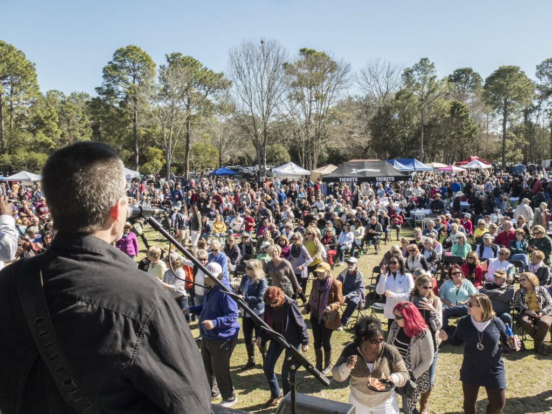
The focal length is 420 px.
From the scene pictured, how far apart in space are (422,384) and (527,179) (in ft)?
72.7

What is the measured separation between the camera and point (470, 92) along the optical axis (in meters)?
63.8

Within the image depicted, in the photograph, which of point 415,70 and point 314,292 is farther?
point 415,70

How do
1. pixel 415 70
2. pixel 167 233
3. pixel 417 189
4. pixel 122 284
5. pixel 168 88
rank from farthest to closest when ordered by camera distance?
pixel 415 70
pixel 168 88
pixel 417 189
pixel 167 233
pixel 122 284

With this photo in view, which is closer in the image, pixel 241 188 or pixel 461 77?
pixel 241 188

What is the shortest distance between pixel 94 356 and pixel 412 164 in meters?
29.0

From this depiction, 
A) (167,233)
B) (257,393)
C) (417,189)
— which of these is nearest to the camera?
(167,233)

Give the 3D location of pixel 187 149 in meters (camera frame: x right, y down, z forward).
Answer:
(-8.79, -5.69, 41.25)

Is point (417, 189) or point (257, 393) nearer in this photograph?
point (257, 393)

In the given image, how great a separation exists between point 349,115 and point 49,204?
141 ft

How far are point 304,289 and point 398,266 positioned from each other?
11.4ft

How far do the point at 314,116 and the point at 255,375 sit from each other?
3483 centimetres

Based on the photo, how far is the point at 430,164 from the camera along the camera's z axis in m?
33.8

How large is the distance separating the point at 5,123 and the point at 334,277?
36822 mm

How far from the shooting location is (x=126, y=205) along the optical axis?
3.94 ft

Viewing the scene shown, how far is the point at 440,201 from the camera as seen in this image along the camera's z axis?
1733 centimetres

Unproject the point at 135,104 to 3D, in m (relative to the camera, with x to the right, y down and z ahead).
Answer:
(-12.83, -9.34, 37.84)

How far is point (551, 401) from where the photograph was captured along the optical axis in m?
5.10

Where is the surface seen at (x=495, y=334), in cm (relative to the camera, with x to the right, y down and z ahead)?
(226, 131, 429)

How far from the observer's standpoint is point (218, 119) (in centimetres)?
4712

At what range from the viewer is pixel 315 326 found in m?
5.92

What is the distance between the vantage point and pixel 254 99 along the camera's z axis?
1382 inches

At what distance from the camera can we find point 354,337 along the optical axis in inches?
159
